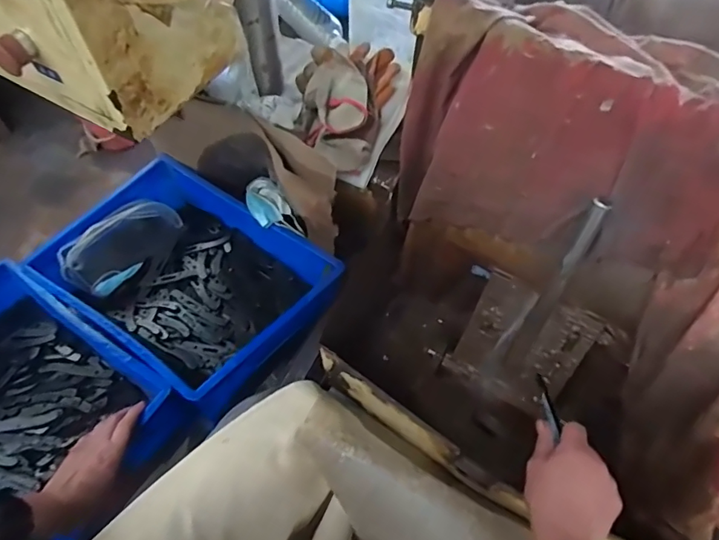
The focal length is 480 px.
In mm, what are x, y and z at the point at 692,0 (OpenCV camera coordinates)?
(1395, -1130, 2021)

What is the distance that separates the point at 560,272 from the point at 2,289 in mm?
837

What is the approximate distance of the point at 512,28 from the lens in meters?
0.523

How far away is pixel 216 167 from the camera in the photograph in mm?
785

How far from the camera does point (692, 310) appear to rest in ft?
1.714

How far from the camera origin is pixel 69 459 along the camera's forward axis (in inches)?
22.43

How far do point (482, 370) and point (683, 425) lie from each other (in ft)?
0.821

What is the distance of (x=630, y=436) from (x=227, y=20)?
2.394 ft

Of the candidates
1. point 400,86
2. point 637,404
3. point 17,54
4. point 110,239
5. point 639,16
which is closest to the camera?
point 17,54

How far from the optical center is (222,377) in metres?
0.644

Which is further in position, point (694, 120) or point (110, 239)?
point (110, 239)

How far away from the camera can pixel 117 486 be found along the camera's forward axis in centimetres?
55.3

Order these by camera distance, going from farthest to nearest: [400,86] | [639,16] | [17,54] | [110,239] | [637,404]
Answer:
1. [639,16]
2. [110,239]
3. [400,86]
4. [637,404]
5. [17,54]

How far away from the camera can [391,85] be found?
2.367ft

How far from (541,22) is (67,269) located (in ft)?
2.605

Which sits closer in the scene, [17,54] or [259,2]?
[17,54]

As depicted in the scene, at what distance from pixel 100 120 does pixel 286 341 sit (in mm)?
388

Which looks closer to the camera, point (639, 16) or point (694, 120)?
point (694, 120)

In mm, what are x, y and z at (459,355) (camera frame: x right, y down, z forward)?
(150, 128, 720)

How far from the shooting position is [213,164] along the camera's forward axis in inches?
31.10

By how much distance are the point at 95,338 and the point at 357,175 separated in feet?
1.438

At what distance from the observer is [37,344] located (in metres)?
0.765

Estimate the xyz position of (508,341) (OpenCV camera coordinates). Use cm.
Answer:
(20.6, 9.9, 66.9)
